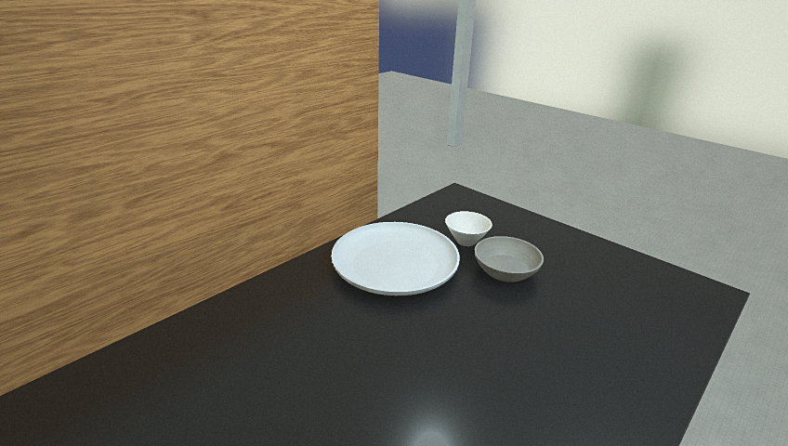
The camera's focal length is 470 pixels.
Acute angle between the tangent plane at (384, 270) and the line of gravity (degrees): 90
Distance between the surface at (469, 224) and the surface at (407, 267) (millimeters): 195
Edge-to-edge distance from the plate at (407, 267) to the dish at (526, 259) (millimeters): 30
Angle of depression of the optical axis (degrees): 29
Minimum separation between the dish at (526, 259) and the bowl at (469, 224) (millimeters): 11
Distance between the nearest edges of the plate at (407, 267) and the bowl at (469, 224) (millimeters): 15
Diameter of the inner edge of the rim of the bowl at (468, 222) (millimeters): 92
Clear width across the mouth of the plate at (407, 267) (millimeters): 239
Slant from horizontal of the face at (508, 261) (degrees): 0
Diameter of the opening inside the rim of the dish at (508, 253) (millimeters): 122
